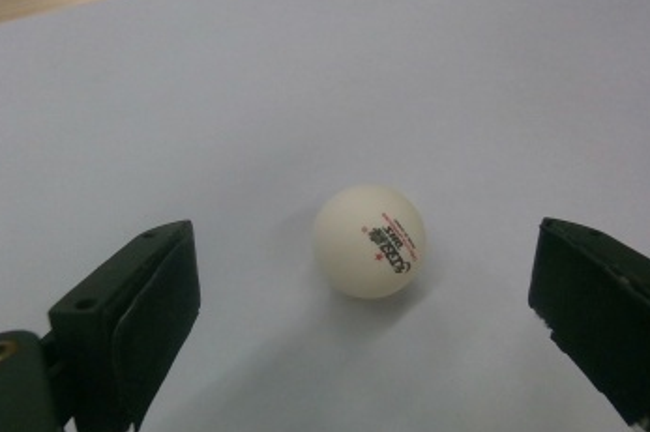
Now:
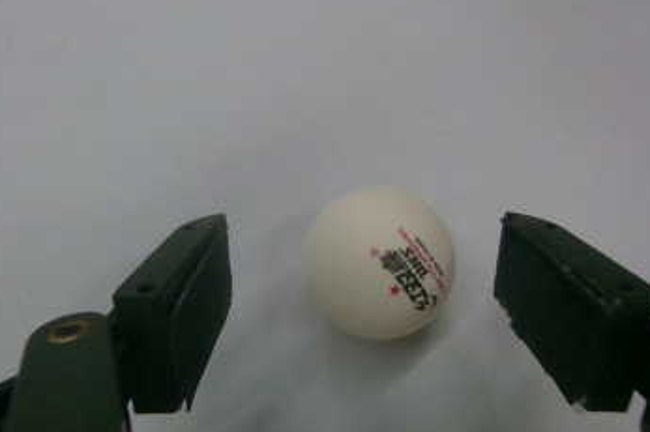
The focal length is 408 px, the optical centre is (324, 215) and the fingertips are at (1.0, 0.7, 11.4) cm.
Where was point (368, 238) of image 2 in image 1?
[360, 220]
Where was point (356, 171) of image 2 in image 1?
[352, 175]
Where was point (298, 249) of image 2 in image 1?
[301, 242]
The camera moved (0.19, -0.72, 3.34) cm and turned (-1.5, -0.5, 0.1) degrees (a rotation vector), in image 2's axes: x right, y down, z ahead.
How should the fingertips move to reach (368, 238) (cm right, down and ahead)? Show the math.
Match in image 1: (360, 220)
Lens distortion: small
With the camera's turn undone = (360, 220) rotated by (1.5, 0.5, -0.1) degrees = (364, 209)
Shift in y = 209 - 238 = -29 px
Pixels from centre = 209 - 215 = -6 px
Depth = (focal length × move down - pixels from centre × move ahead) / shift = (408 × (-0.72) - (-6) × 3.34) / (-29) = (-293.76 - (-20.04)) / (-29) = -273.72 / (-29) = 9.4 cm
Right of the camera = (x - centre x) × depth / focal length = (368 - 324) × 9.4 / 408 = 1.0 cm
Down from the camera = (y - centre y) × depth / focal length = (238 - 215) × 9.4 / 408 = 0.5 cm
Offset = (right, down, depth) - fingertips = (1.0, 0.5, 9.4) - (1.0, 0.7, 11.4) = (0.0, -0.2, -2.0) cm
Would the fingertips close on that exact spot? yes
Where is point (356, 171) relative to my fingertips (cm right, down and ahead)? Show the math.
Match in image 1: (352, 175)
Lens distortion: small
With the camera's turn undone = (352, 175) rotated by (1.5, 0.5, -0.1) degrees = (356, 164)
Shift in y = 164 - 171 = -7 px, too small to triangulate
Depth by eye ≈ 15.4 cm
Right of the camera = (x - centre x) × depth / focal length = (356 - 324) × 15.4 / 408 = 1.2 cm
Down from the camera = (y - centre y) × depth / focal length = (171 - 215) × 15.4 / 408 = -1.7 cm
Offset = (right, down, depth) - fingertips = (1.2, -1.7, 15.4) - (1.0, 0.7, 11.4) = (0.2, -2.4, 4.0) cm
Would the fingertips close on that exact spot? no
